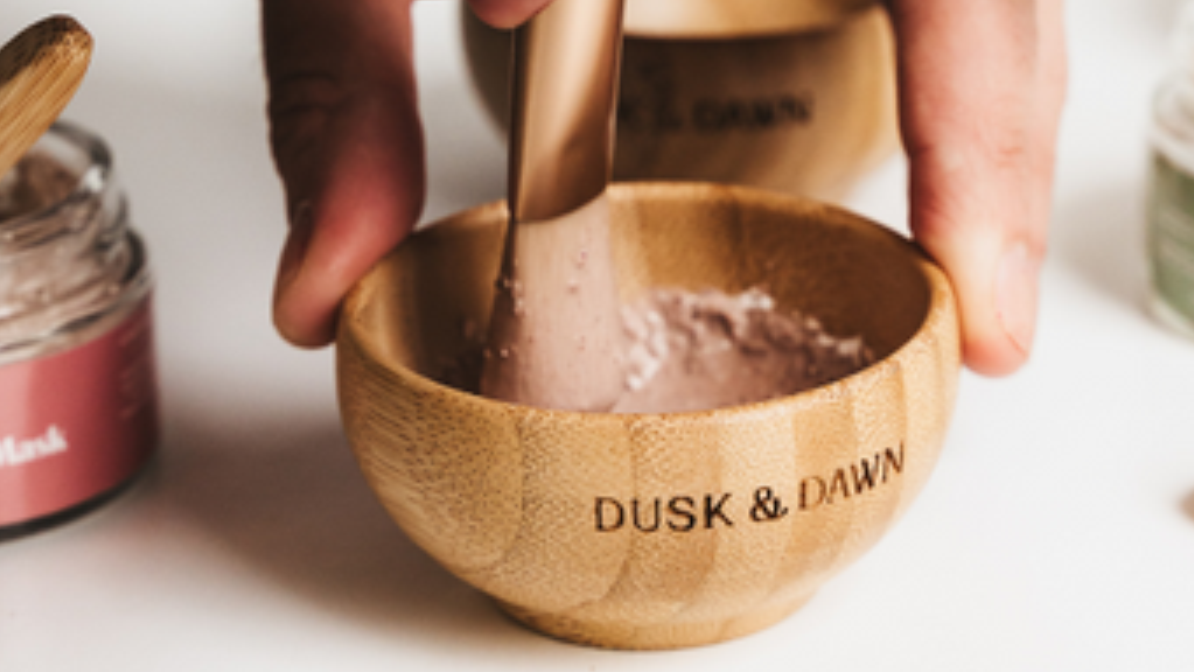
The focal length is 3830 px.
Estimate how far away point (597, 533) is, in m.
0.476
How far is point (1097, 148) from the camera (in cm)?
65.7
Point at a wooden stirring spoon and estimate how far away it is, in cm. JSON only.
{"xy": [586, 15], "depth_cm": 49.5}
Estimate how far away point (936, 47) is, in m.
0.564
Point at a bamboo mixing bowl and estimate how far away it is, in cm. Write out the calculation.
Pixel: (653, 474)
Edges: (358, 453), (954, 390)
Apparent size = √((954 - 358)² + (453 - 390)²) = 599 px
Real size ≈ 7.5 cm
Depth = focal length · real size / apparent size = 3830 · 7.5 / 599 = 48.0 cm
